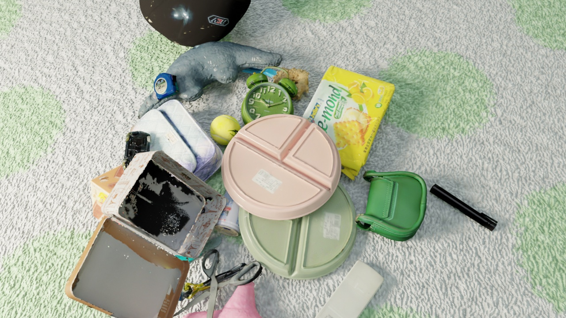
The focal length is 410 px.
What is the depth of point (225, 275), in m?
0.72
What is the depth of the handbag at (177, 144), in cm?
84.8
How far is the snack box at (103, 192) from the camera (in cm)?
77.3
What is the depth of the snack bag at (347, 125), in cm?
86.3
